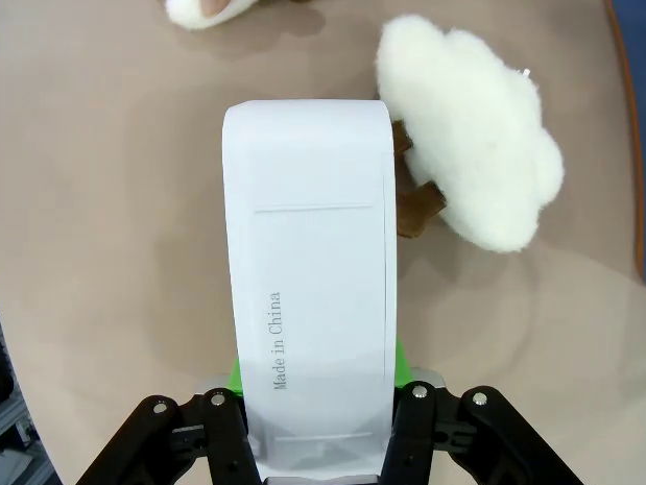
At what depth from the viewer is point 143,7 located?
0.507ft

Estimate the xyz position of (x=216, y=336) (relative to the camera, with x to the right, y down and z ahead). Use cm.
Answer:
(-5.3, 4.7, 18.0)

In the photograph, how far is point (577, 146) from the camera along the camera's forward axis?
0.169 metres

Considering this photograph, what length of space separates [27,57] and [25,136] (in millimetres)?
50

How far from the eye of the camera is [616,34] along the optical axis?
0.158 metres

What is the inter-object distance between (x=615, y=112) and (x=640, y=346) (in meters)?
0.158

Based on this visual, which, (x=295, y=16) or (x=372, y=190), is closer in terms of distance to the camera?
(x=372, y=190)

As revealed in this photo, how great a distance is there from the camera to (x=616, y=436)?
7.86 inches

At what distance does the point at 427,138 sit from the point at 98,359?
20.2 cm

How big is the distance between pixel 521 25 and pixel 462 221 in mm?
122

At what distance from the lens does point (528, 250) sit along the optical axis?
0.176m

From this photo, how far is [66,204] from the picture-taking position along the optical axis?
16.9 cm

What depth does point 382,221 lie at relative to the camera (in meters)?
0.102

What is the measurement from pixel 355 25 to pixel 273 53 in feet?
0.135

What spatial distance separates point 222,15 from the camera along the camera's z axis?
14.9cm

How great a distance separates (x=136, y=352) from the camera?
18.1cm

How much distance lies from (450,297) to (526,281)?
45mm

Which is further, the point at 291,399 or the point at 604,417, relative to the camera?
the point at 604,417

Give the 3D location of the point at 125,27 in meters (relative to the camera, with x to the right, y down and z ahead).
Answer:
(-0.103, -0.113, 0.156)

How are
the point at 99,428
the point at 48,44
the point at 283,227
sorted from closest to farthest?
the point at 283,227
the point at 48,44
the point at 99,428

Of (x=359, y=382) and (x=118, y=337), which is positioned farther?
(x=118, y=337)

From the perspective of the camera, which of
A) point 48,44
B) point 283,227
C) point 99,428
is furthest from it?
point 99,428

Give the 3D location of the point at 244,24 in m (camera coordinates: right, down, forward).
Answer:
(-0.037, -0.105, 0.158)
